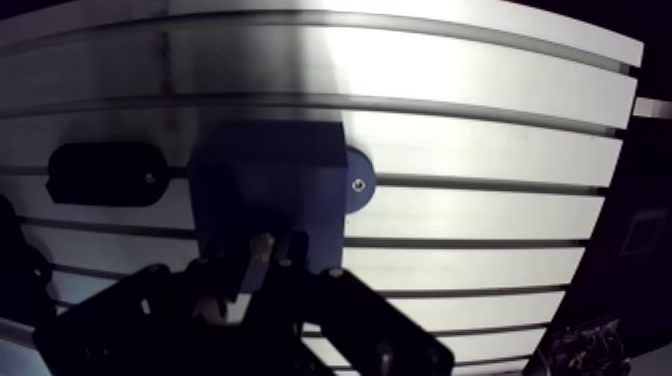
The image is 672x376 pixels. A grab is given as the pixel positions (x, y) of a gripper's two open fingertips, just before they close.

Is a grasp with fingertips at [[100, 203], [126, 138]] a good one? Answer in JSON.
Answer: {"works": false, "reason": "slips"}

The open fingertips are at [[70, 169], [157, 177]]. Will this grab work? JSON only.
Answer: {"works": false, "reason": "too_narrow"}

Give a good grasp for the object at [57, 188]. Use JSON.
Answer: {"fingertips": [[101, 121], [121, 219]]}

